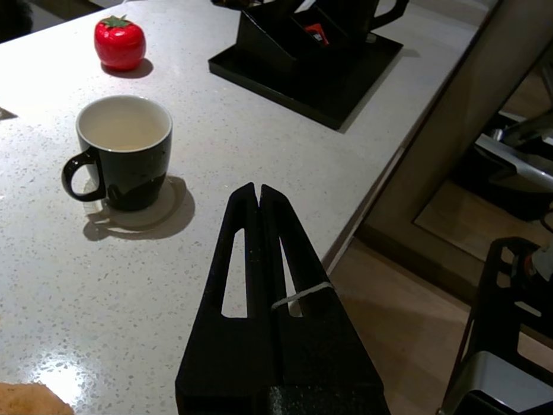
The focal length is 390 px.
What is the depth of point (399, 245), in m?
1.378
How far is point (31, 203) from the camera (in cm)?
41.6
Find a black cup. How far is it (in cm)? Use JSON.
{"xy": [122, 156], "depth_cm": 34.8}
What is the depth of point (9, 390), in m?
0.282
